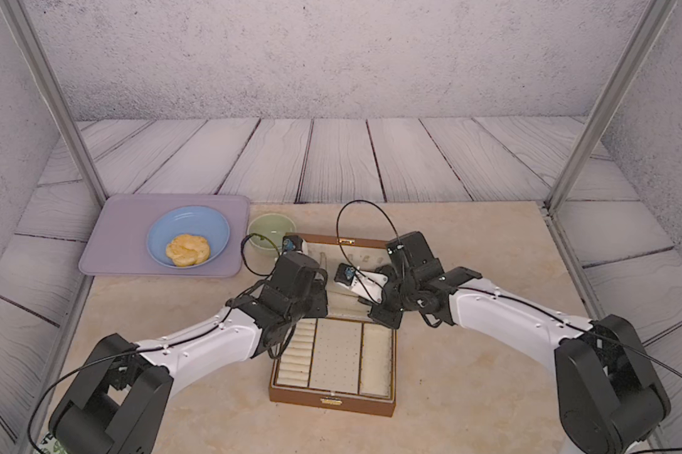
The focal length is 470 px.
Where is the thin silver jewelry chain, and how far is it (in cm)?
(208, 401), 90.3 cm
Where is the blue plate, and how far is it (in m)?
(184, 219), 1.190 m
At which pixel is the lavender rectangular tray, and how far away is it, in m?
(128, 218), 1.208 m
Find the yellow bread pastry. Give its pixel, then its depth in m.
(186, 249), 1.096 m
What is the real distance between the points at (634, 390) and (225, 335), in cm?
45.7
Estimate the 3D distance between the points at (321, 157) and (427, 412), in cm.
62.0
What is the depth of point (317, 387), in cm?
85.4
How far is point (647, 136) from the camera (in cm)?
94.0
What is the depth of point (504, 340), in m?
0.59
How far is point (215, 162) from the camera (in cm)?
117.4
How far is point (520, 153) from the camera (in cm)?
115.3
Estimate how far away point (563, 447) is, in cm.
56.3
